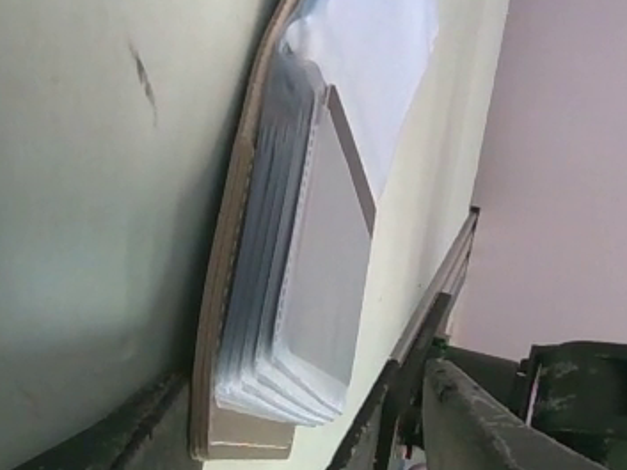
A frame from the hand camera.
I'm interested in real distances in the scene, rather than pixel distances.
What's the straight distance from point column 324, row 309 over to point column 187, row 261? 36mm
whats closer to the camera point column 318, row 94 or point column 144, row 109 point column 144, row 109
Q: distance between point column 318, row 94 and point column 416, row 405? 357mm
What is the distance between the camera and point column 416, row 405? 471mm
How far is point column 315, row 387 from me, looking through this camera? 161mm
Give me the depth of point column 187, row 261. 139mm
i need the depth for point column 324, row 309 162mm
How far is point column 347, row 38 from me, looking through this camera? 167mm
